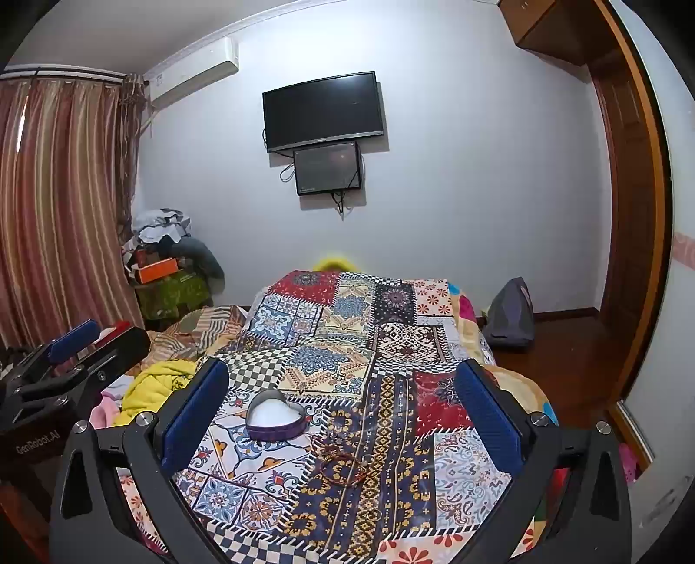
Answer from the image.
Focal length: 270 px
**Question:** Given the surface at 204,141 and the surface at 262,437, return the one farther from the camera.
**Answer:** the surface at 204,141

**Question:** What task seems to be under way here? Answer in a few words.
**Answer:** Picking up or placing ring-shaped items

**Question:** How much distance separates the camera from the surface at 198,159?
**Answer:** 5.4 ft

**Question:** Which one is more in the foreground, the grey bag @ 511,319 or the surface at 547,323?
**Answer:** the grey bag @ 511,319

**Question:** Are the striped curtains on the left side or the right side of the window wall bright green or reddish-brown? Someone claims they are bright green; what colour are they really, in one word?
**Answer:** Reddish-brown

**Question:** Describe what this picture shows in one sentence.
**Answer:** A bedroom seen from between dark gripper fingers with blue pads, with a patchwork-patterned cover holding a couple of ring-shaped items, a screen on the white wall, striped curtains and piled clothes to the left, and a grey bag on the floor to the right.

